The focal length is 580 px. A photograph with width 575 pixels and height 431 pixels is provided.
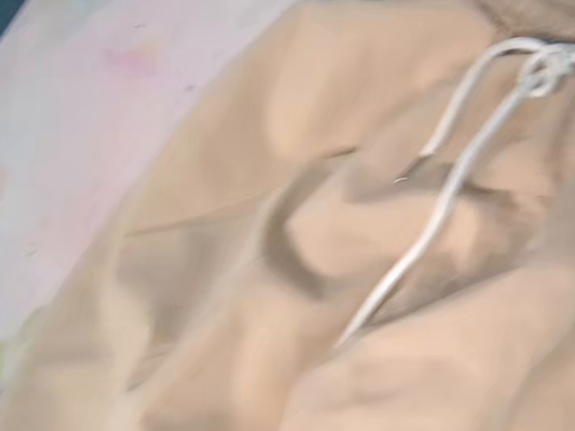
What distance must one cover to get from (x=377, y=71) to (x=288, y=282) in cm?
14.2

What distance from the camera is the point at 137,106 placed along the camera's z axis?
0.49m

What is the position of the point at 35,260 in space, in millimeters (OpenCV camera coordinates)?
(-185, 33, 483)

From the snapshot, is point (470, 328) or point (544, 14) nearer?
point (470, 328)

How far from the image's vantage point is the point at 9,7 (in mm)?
653

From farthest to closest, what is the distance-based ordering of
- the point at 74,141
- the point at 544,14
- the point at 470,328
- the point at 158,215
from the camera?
the point at 74,141, the point at 158,215, the point at 544,14, the point at 470,328

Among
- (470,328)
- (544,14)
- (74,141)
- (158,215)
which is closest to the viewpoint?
(470,328)

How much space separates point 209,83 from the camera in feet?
1.51

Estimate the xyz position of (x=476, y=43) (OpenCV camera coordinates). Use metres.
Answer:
(0.121, -0.101, 0.355)

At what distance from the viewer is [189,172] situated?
437 mm

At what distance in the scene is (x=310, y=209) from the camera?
0.37 meters

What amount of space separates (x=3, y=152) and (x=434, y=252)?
15.81 inches

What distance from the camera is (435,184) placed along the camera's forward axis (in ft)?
1.10

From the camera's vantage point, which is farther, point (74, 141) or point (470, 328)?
point (74, 141)

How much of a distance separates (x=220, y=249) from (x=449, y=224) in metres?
0.16

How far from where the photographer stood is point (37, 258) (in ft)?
1.59

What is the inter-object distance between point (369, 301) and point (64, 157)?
0.30 meters

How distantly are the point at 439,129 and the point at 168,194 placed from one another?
20.1cm

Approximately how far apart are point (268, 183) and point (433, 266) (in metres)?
0.13

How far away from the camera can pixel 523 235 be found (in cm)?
29.9

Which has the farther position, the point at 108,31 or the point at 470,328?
the point at 108,31

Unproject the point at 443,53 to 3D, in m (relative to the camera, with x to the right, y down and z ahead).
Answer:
(0.102, -0.096, 0.364)

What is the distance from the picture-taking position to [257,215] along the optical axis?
39.0 centimetres
